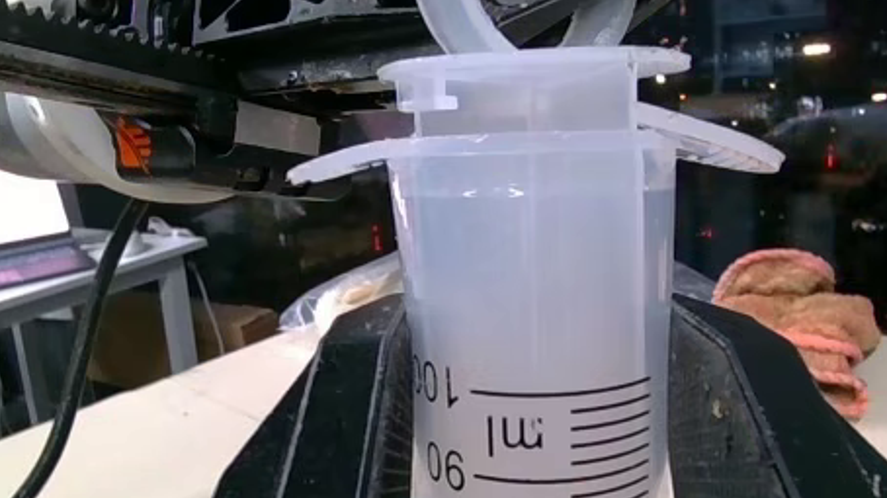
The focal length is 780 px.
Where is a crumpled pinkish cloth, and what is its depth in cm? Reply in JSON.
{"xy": [802, 307], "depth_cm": 56.9}
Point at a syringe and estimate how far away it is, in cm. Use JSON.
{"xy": [528, 473], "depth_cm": 8.7}
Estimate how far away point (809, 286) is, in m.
0.576
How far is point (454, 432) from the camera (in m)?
0.088
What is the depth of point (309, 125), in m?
0.133
